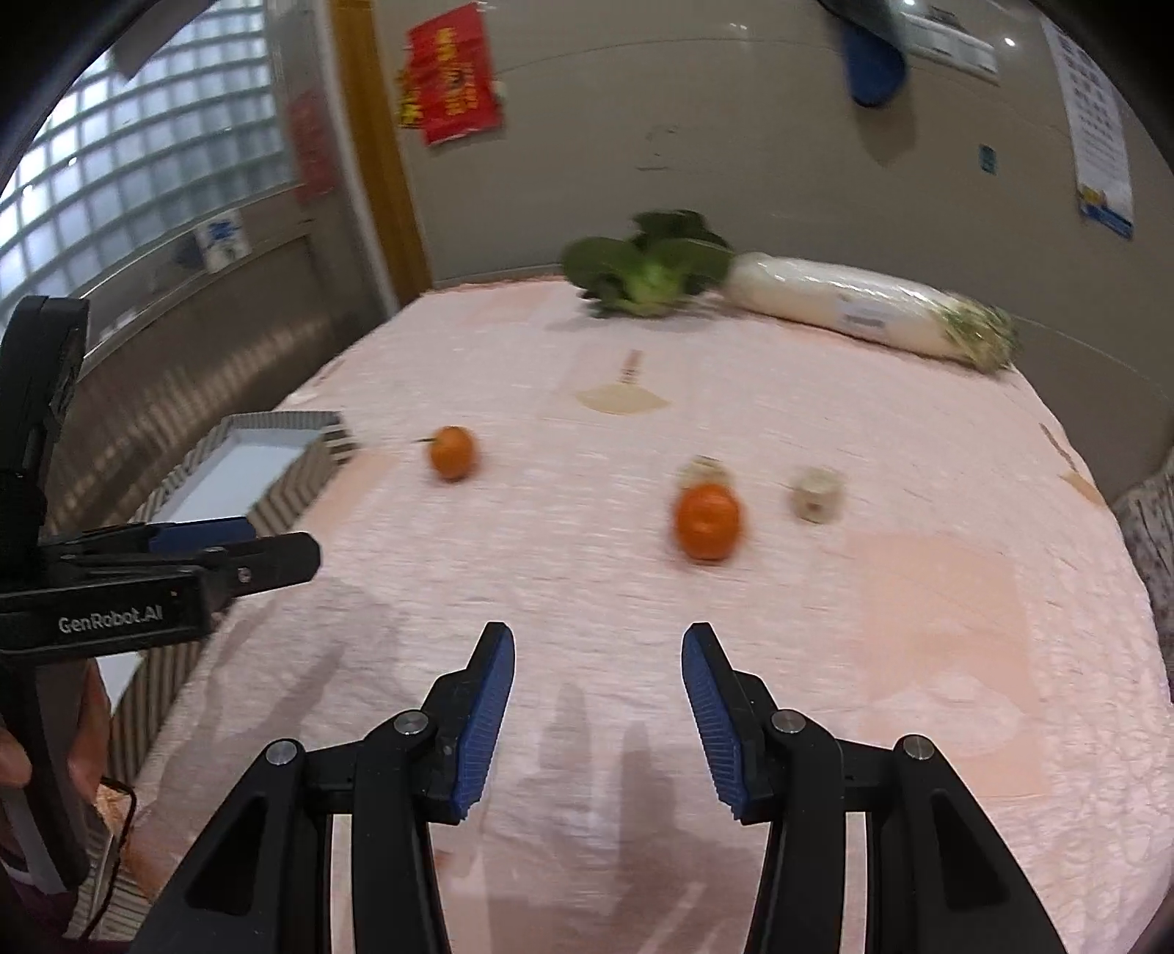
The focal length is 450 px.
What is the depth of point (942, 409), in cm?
27.0
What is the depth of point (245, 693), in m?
0.181
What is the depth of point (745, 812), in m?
0.062
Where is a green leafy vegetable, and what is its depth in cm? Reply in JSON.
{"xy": [642, 276], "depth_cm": 40.3}
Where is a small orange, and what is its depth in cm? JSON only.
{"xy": [706, 525], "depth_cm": 19.5}
